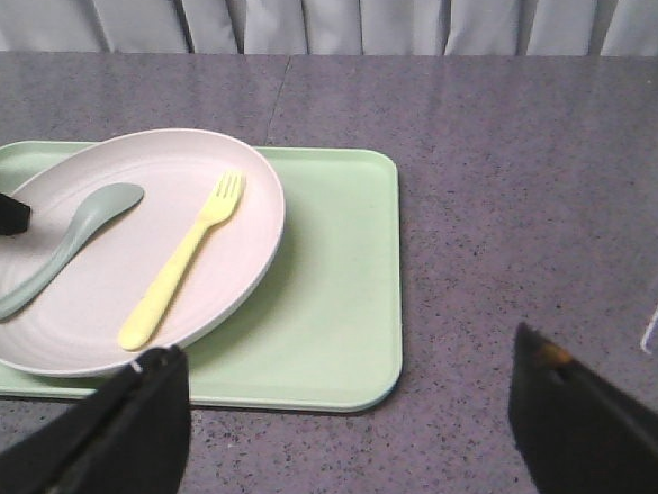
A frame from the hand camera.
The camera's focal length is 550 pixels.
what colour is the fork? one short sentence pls The fork is pale yellow.
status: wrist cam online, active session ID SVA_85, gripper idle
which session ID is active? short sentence The active session ID is SVA_85.
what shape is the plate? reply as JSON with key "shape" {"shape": "round"}
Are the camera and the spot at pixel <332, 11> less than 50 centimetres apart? no
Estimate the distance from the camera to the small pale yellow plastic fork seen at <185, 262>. From the lens, the small pale yellow plastic fork seen at <185, 262> is about 41.2 centimetres away.
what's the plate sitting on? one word Tray
